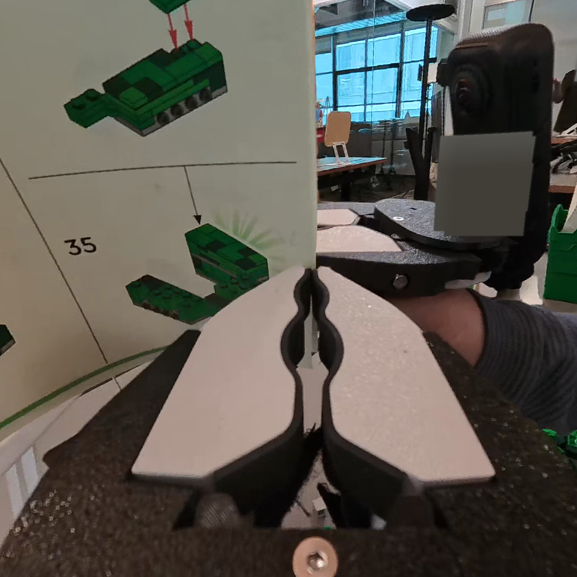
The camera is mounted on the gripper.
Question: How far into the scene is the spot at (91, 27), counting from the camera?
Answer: 10.4 cm

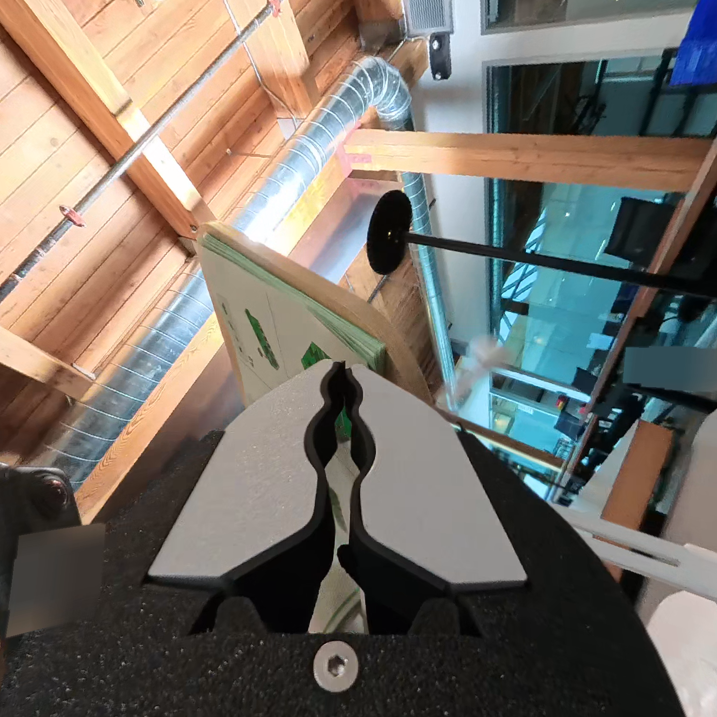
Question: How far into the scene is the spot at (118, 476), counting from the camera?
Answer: 222.2 cm

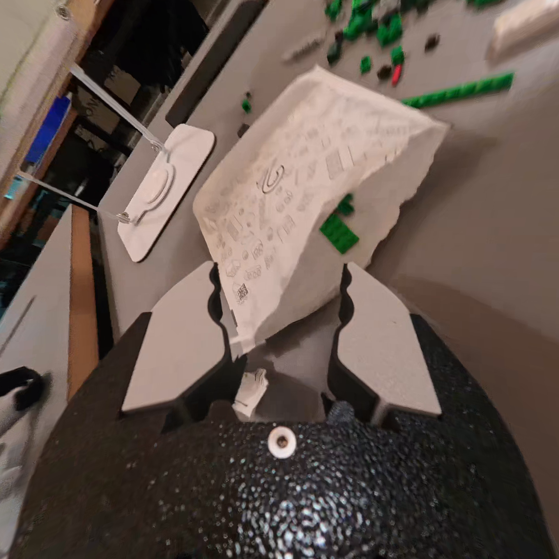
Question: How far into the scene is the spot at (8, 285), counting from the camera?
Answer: 193.1 cm

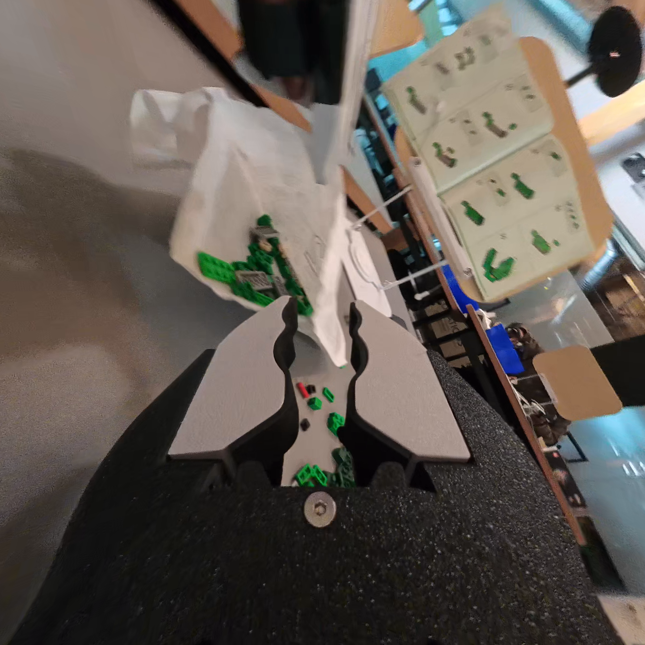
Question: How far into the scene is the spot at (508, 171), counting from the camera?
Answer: 41.3 cm

